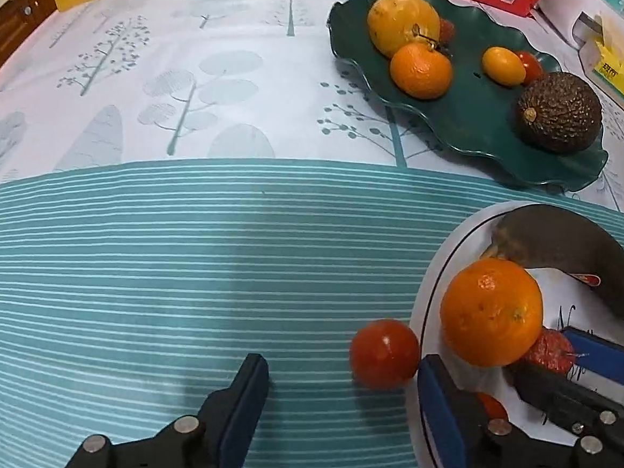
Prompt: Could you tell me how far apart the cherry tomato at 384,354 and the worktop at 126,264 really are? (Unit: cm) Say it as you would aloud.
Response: twelve centimetres

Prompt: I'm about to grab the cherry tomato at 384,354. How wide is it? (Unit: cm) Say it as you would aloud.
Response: three centimetres

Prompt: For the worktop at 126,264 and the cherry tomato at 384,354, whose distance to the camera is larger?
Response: the worktop

